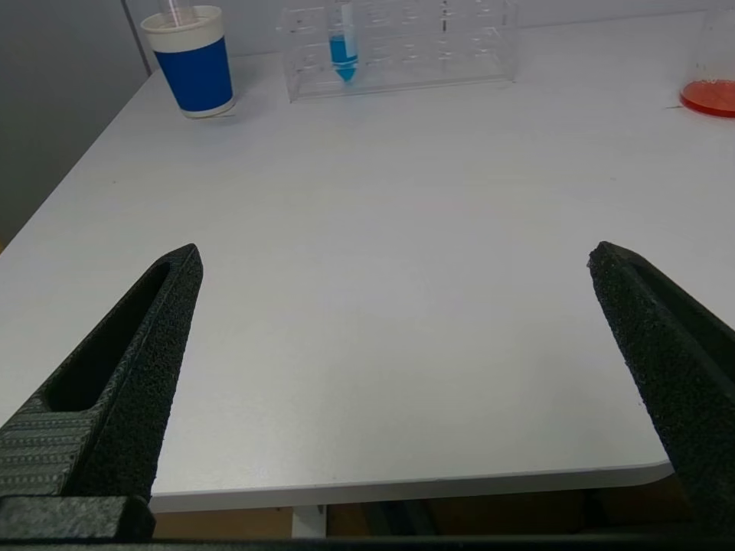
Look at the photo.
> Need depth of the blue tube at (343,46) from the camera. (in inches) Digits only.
20.1
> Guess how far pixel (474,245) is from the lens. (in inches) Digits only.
13.0
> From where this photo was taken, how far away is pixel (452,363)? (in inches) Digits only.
10.3
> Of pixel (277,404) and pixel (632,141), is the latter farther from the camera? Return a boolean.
True
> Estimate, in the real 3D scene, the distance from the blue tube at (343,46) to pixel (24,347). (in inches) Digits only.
15.8
